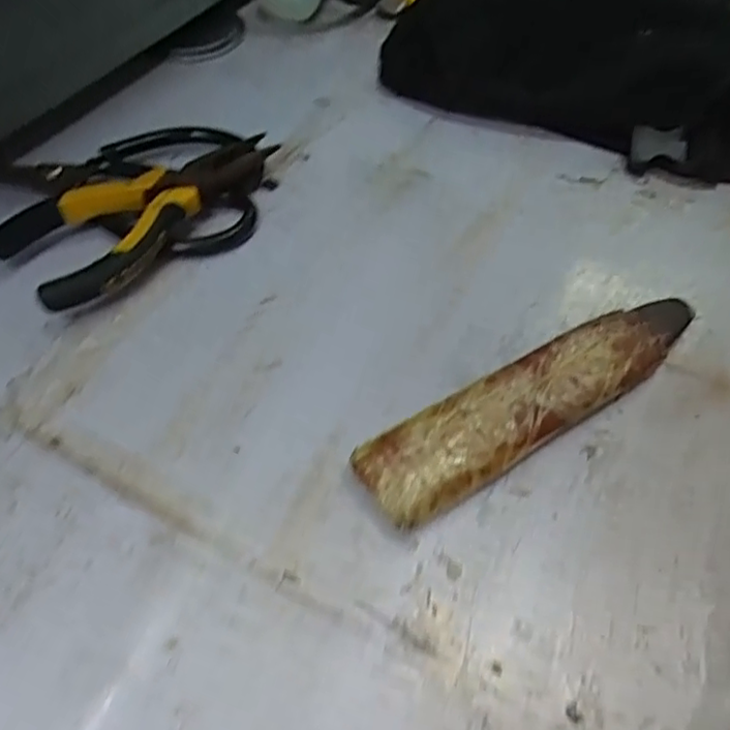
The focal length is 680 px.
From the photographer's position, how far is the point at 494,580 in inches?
10.30

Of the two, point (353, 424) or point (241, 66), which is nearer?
point (353, 424)

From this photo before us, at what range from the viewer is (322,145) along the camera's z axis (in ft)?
1.46

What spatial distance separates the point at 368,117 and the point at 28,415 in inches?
11.55

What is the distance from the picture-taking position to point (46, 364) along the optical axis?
0.32 meters

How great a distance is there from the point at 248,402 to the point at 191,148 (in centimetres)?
19.5

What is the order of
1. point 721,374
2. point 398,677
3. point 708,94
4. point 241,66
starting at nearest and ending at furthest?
point 398,677, point 721,374, point 708,94, point 241,66

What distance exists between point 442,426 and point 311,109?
29.1 centimetres

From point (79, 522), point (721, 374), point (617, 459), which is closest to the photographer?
point (79, 522)

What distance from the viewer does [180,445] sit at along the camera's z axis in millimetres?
293

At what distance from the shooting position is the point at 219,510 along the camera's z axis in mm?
273

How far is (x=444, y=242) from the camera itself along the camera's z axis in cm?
38.5

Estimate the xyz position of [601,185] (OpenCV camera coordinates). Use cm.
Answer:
(14.6, -11.1, 42.6)

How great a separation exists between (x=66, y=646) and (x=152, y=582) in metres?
0.04

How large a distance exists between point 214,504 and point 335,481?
0.166 feet

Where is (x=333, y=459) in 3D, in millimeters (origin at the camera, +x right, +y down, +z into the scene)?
(-14, 41, 291)

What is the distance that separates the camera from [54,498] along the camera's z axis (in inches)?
10.78

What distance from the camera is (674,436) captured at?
307 mm

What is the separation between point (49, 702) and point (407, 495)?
0.14 metres

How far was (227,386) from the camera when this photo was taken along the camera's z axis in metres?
0.32

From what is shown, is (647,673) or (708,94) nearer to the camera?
(647,673)

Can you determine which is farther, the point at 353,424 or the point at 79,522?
the point at 353,424

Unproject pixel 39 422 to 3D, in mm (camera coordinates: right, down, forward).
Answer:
(-144, 25, 295)
